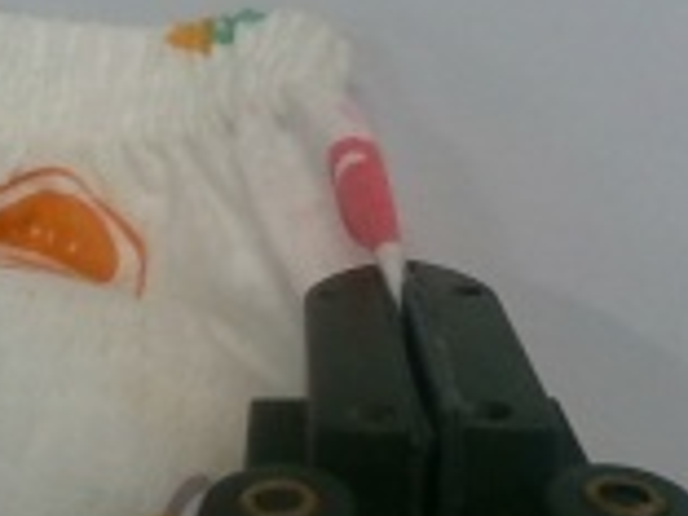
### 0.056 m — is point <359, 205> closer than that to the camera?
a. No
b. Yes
a

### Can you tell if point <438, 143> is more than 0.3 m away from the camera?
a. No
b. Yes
a

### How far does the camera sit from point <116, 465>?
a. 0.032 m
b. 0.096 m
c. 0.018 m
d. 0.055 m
b

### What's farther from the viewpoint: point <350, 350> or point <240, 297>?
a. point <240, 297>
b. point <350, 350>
a

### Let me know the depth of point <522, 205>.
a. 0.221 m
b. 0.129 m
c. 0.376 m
b

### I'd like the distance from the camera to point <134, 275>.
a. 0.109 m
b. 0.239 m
a

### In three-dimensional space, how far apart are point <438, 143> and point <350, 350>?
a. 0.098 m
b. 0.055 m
b

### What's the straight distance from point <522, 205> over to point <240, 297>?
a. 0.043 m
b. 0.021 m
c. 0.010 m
a

